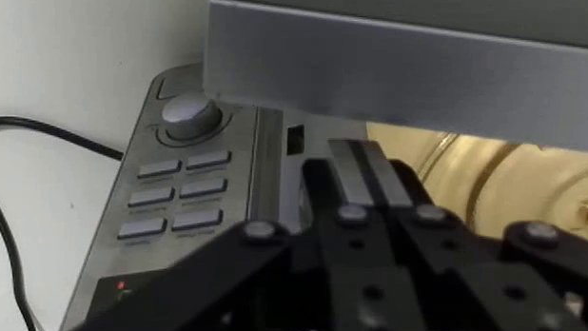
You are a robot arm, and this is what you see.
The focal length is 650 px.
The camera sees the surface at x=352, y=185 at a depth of 5.7 inches.
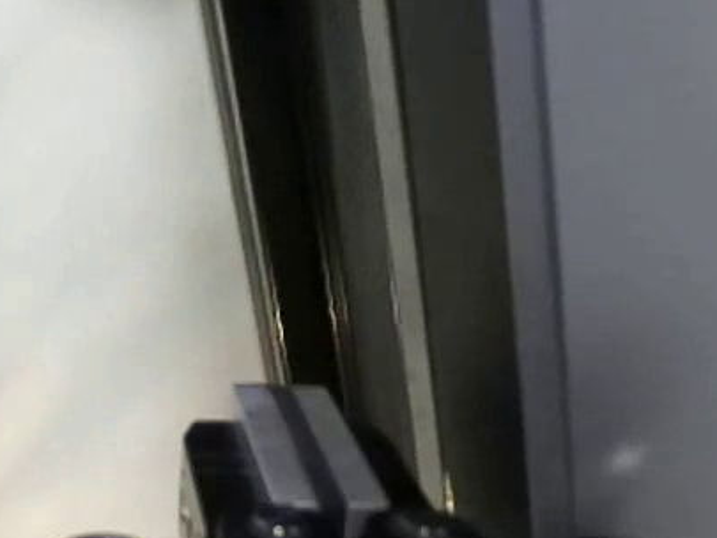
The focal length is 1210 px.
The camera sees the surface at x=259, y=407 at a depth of 6.4 inches.
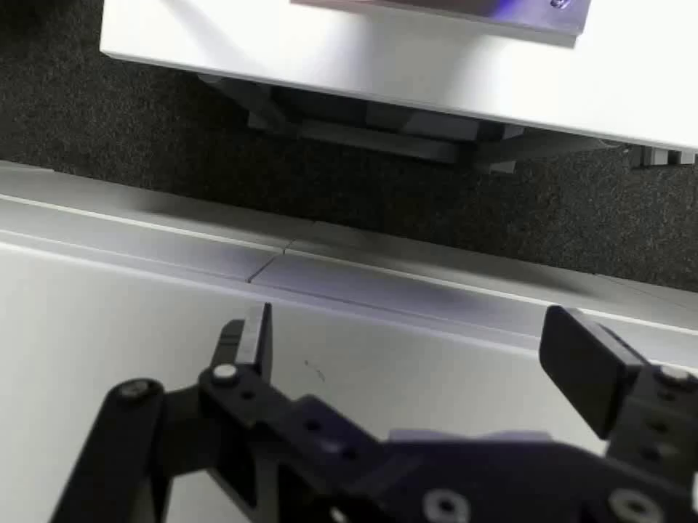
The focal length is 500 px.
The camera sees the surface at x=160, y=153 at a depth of 49.2 inches.
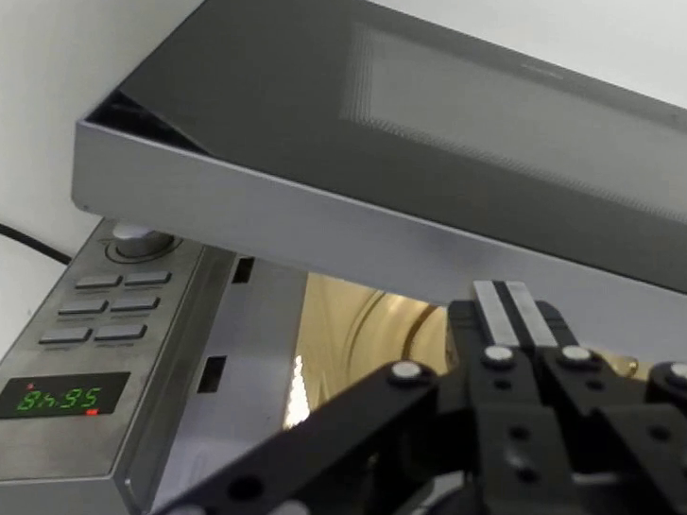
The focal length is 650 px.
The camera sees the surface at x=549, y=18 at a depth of 15.2 inches.
